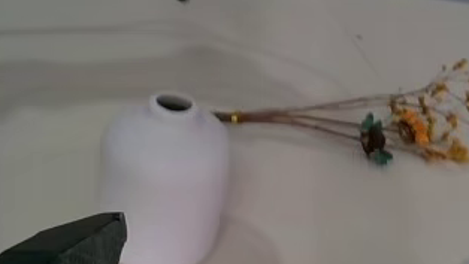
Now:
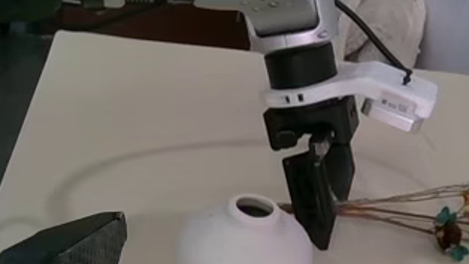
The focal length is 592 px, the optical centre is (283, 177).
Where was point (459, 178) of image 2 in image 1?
[387, 89]
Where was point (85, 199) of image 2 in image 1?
[20, 107]
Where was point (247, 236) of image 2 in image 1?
[166, 129]
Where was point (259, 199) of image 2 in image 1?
[178, 96]
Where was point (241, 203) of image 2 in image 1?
[161, 99]
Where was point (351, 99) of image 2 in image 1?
moved
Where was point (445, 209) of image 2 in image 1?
[370, 116]
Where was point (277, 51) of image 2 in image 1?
moved
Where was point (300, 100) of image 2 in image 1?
moved
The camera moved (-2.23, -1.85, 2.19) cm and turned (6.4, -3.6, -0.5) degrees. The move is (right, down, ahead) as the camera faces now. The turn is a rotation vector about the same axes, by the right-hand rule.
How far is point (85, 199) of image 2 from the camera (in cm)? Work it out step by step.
Same point in image 1: (20, 107)
Lens distortion: small
Without the rotation = (20, 107) rotated by (-6.4, 3.6, 0.5) degrees = (65, 172)
Parallax in y = 172 - 199 = -27 px
Pixels from centre = 172 - 177 = -5 px
Depth = (focal length * move down - pixels from centre * move ahead) / parallax = (592 * (-1.85) - (-5) * 2.19) / (-27) = (-1095.2 - (-10.95)) / (-27) = -1084.25 / (-27) = 40.2 cm
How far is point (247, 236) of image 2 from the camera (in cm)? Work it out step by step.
Same point in image 1: (166, 129)
Lens distortion: small
Without the rotation = (166, 129) rotated by (-6.4, 3.6, 0.5) degrees = (205, 195)
Parallax in x = 205 - 247 = -42 px
Pixels from centre = 205 - 283 = -78 px
Depth = (focal length * move right - pixels from centre * move ahead) / parallax = (592 * (-2.23) - (-78) * 2.19) / (-42) = (-1320.16 - (-170.82)) / (-42) = -1149.34 / (-42) = 27.4 cm
